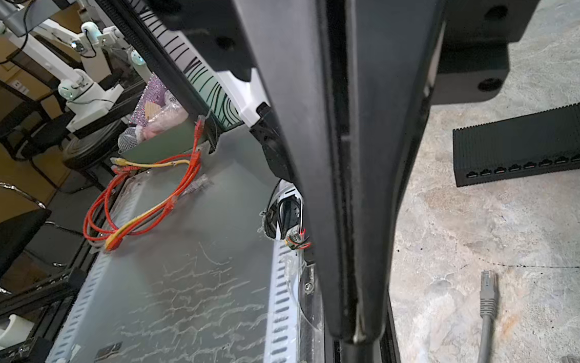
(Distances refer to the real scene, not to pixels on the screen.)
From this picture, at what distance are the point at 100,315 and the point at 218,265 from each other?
0.677 ft

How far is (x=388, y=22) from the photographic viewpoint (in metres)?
0.07

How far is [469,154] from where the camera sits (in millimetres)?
363

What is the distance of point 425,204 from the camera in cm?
38.2

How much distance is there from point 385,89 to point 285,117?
0.02m

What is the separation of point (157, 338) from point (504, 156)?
1.523 feet

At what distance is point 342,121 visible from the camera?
2.95 inches

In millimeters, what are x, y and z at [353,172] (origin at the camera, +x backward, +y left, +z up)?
(-72, -14, 2)

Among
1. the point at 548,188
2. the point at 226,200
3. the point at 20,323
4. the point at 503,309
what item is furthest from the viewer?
the point at 20,323

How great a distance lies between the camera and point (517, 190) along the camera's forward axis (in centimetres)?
33.0

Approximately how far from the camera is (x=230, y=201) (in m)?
0.59

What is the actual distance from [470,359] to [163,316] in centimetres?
38.8

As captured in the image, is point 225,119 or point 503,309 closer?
point 503,309

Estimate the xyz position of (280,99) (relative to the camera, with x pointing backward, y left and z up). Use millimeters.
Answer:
(-76, 1, 16)

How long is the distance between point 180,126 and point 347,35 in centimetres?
72.0

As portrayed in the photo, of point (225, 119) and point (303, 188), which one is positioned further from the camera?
point (225, 119)

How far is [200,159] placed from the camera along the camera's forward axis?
0.74m

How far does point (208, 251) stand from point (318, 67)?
1.590 feet

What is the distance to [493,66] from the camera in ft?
0.34

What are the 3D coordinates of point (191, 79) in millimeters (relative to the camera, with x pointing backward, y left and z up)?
(-727, 178, 177)

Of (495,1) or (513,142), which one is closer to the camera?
(495,1)

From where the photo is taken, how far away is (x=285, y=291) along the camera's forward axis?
0.40 m

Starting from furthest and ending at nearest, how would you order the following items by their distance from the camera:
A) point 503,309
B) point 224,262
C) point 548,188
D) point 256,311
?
point 224,262
point 256,311
point 548,188
point 503,309
